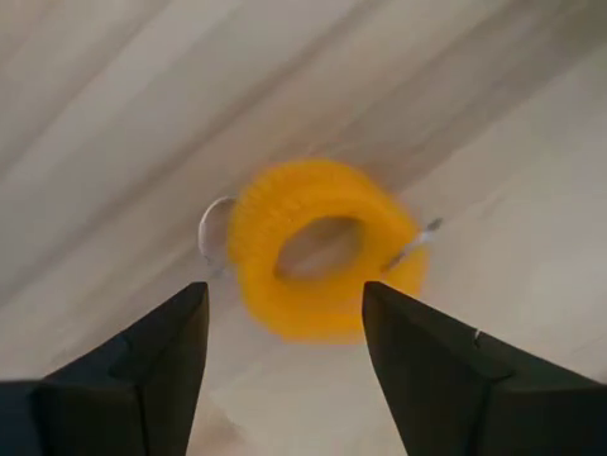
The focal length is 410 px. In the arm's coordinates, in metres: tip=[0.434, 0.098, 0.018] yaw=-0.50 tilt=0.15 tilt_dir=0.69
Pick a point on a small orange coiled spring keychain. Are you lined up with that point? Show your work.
Small orange coiled spring keychain: at (324, 247)
Spot straight below the gripper: (282, 284)
Gap right in the image ~ 0.014 m
Gap up in the image ~ 0.010 m
Image right, in the arm's axes = (cos(yaw), sin(yaw)) = (cos(-0.50), sin(-0.50)) = (0.878, -0.479)
Image up, in the arm's axes = (-sin(yaw), cos(yaw)) = (0.479, 0.878)
Move = gap right * image right + gap up * image up = 0.014 * (0.878, -0.479) + 0.010 * (0.479, 0.878) = (0.017, 0.002) m
Goal = tip + move = (0.434, 0.098) + (0.017, 0.002) = (0.451, 0.100) m
Length of the move = sqrt(0.017**2 + 0.002**2) = 0.017 m
Lined up (within 0.02 m)? 0.017 < 0.02, so yes
